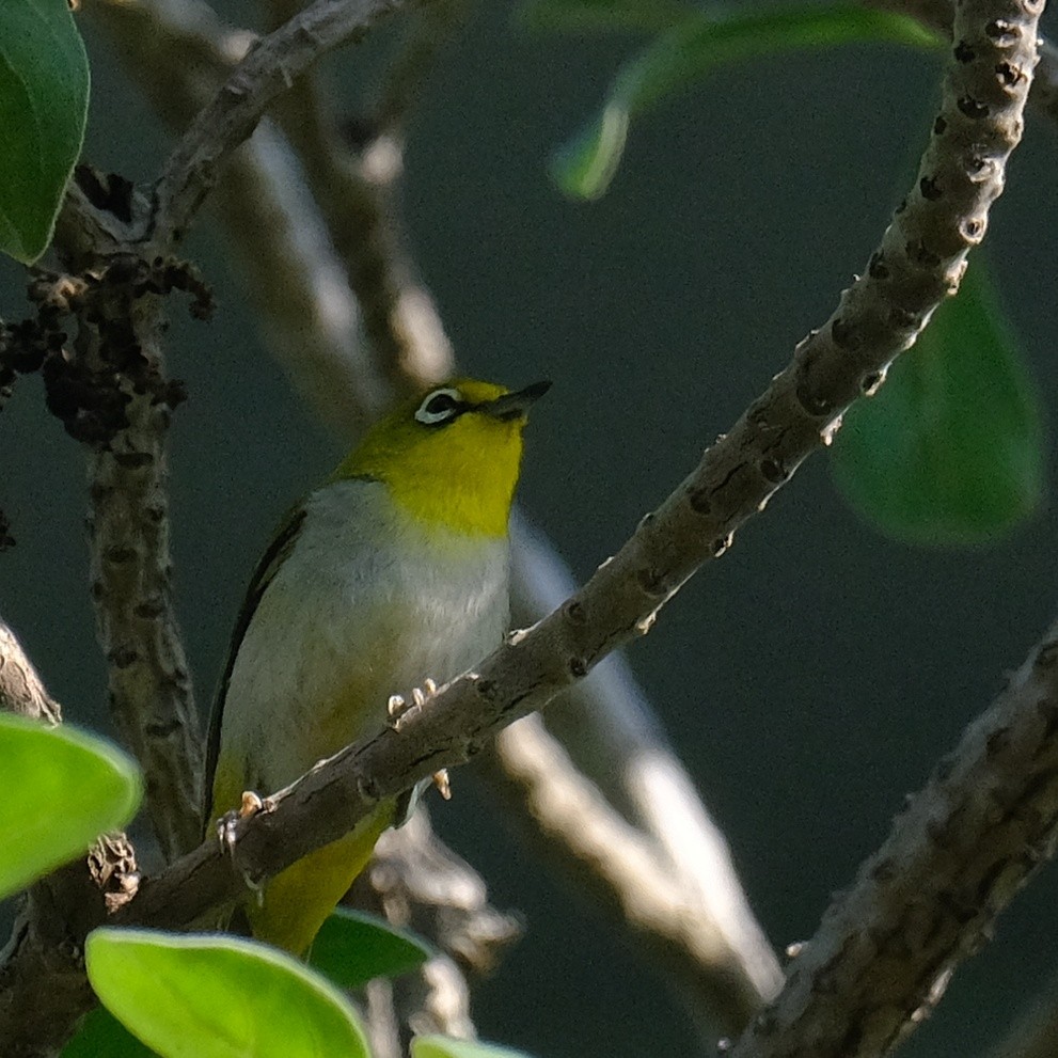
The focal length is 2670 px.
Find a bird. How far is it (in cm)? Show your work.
Position in the image: (364, 618)
Opposite edges: (253, 934), (475, 383)
Apparent size = √((475 − 253)² + (934 − 383)²) = 594 px
Actual size ≈ 9.3 cm
Distance = focal length × actual size ÷ apparent size = 2670 × 9.3 ÷ 594 = 41.8 cm
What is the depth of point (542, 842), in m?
0.438
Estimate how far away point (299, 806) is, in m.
0.312
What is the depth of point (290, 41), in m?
0.339
